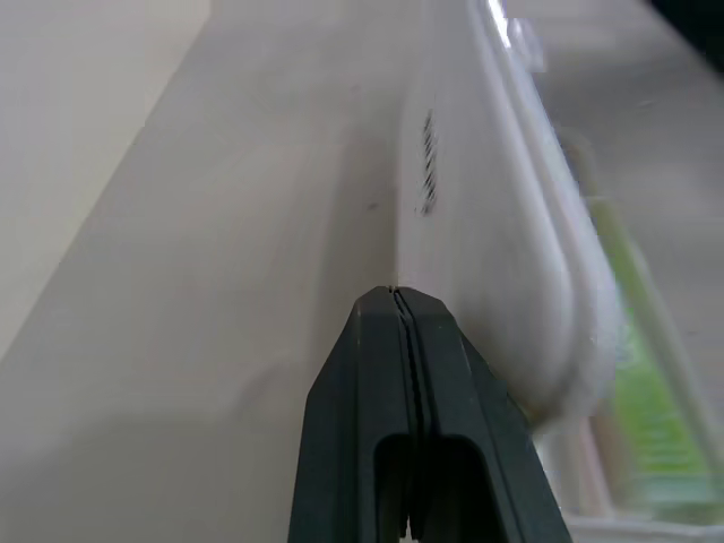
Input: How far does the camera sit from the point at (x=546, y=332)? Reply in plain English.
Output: Around 7.0 cm.
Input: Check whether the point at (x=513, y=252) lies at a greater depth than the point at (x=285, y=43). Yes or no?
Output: no
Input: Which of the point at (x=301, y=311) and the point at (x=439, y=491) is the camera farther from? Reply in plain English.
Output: The point at (x=301, y=311) is further.
